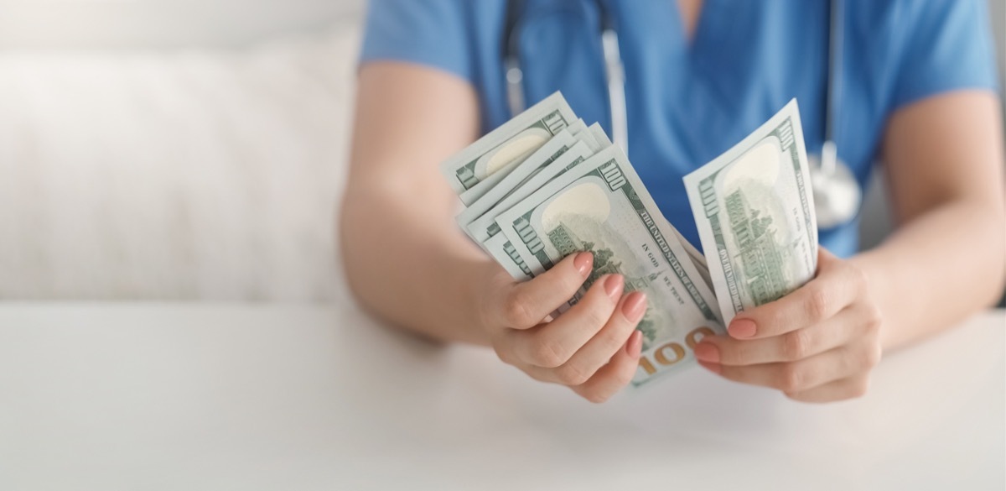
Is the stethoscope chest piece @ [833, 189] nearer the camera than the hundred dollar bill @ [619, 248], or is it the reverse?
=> the hundred dollar bill
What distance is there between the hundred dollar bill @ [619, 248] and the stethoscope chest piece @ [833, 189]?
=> 31.2 centimetres
